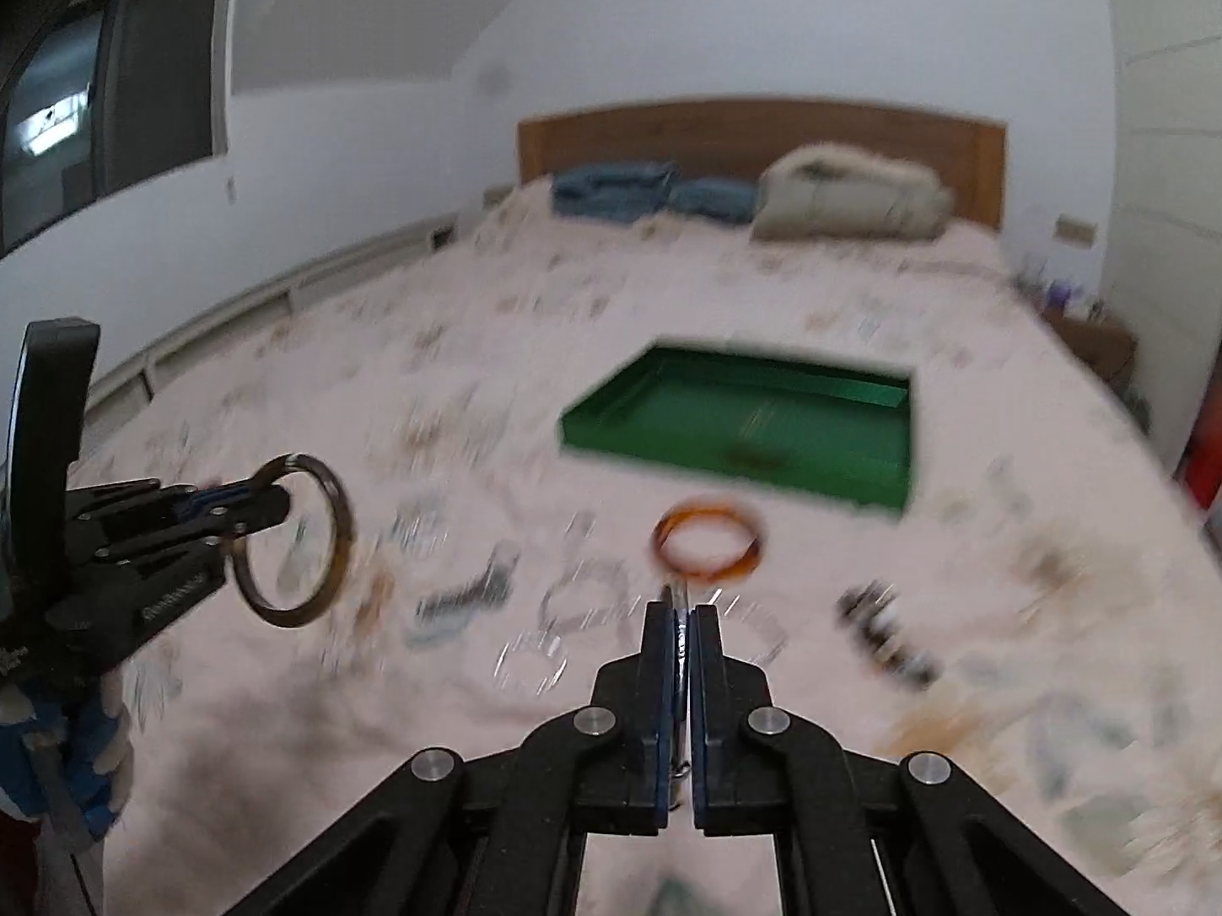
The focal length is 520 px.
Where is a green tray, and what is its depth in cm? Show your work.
Location: (787, 422)
Opposite edges: (602, 384), (912, 445)
Apparent size = √((912 − 602)² + (445 − 384)²) = 316 px
Real size ≈ 31.1 cm
Depth = focal length × real size ÷ apparent size = 520 × 31.1 ÷ 316 = 51.2 cm
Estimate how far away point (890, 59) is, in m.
1.228
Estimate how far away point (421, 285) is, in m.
1.179
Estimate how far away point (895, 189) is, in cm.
115.6
